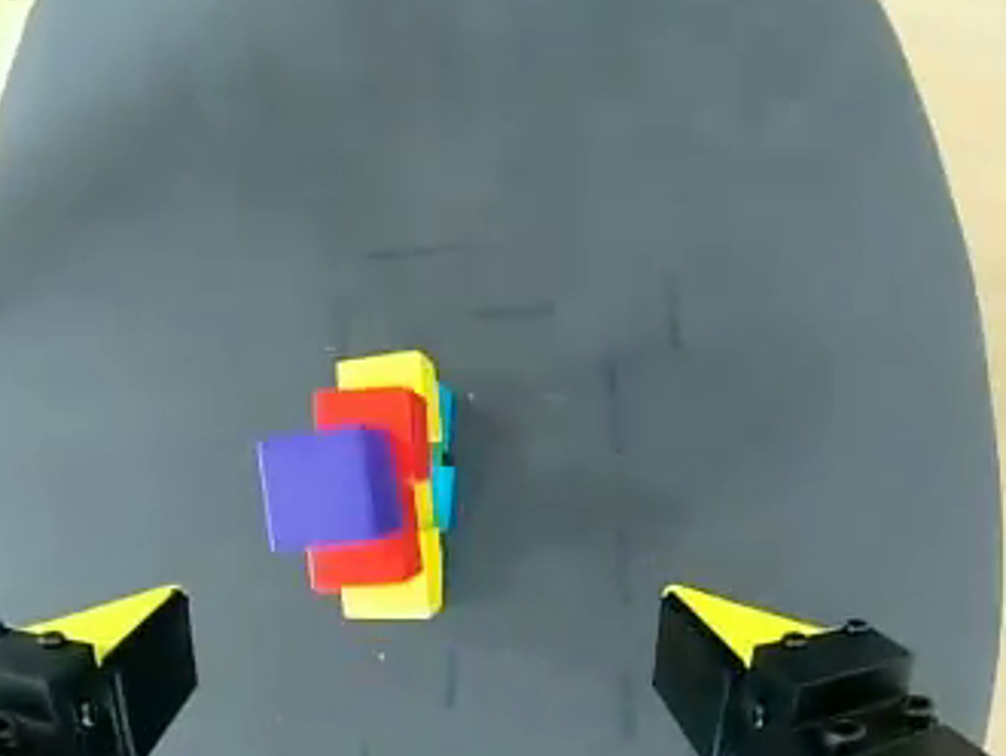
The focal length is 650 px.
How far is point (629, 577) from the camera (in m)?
0.279
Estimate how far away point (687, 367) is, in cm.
29.1
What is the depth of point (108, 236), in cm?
36.6
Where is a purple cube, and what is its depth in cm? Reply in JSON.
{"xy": [327, 483], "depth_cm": 15.7}
